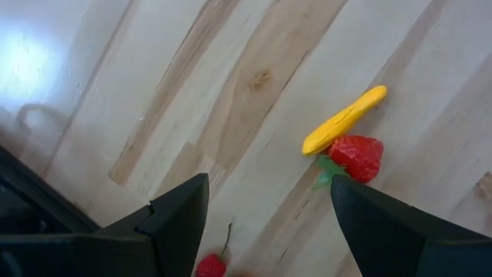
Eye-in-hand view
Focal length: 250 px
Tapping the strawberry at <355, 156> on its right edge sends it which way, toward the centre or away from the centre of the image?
toward the centre

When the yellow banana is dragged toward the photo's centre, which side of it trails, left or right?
right

